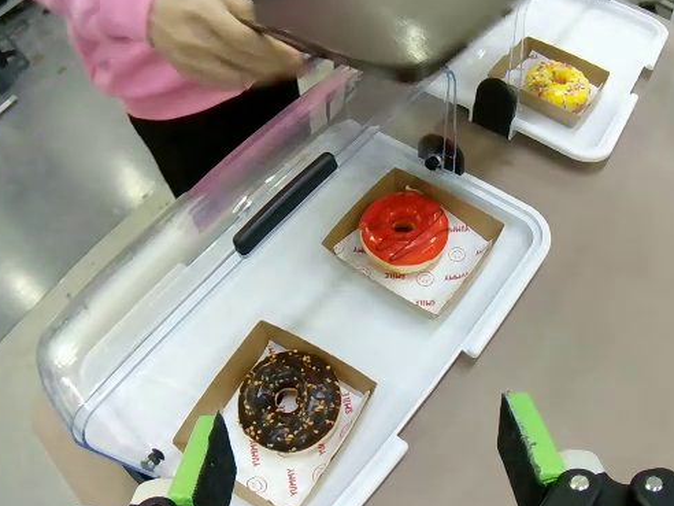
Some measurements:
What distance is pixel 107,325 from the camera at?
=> 31.8 centimetres
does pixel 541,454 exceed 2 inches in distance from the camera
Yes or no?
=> Yes
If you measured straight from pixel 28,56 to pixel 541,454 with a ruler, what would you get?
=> 380.0 centimetres
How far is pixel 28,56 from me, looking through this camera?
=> 282.9 centimetres
